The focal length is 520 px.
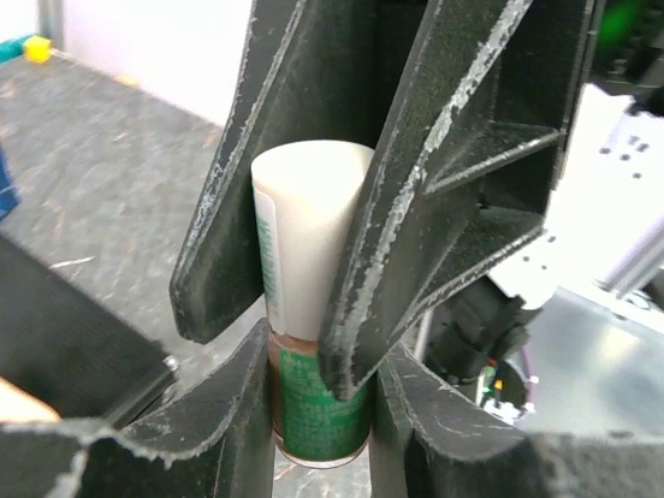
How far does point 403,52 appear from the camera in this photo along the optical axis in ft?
0.44

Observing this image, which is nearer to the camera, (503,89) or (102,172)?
(503,89)

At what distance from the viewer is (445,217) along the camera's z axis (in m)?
0.10

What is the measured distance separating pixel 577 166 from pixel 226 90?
57.2 cm

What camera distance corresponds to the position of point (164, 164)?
0.72m

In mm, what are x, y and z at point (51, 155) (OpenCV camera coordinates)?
(-360, -119, 666)

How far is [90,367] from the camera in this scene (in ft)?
1.34

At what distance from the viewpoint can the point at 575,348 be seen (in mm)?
710

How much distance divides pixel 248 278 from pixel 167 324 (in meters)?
0.47

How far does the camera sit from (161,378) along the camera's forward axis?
42.3 cm

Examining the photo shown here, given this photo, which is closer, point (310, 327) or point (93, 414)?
point (310, 327)

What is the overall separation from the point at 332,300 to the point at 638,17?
0.638 ft

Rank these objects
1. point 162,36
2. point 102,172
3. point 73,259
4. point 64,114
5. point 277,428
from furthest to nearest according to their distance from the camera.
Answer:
1. point 162,36
2. point 64,114
3. point 102,172
4. point 73,259
5. point 277,428

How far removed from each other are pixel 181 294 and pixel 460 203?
0.06 metres

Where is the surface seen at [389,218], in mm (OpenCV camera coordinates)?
(9, -5, 82)

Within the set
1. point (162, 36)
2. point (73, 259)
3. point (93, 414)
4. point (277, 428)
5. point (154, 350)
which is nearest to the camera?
point (277, 428)

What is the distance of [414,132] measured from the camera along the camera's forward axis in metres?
0.09

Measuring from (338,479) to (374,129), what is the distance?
414 mm

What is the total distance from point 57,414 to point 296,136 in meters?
0.35

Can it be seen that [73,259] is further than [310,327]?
Yes

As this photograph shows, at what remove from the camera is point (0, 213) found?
1.837 feet

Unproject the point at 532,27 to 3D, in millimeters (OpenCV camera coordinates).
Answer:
(43, -47, 112)

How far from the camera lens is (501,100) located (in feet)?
0.40
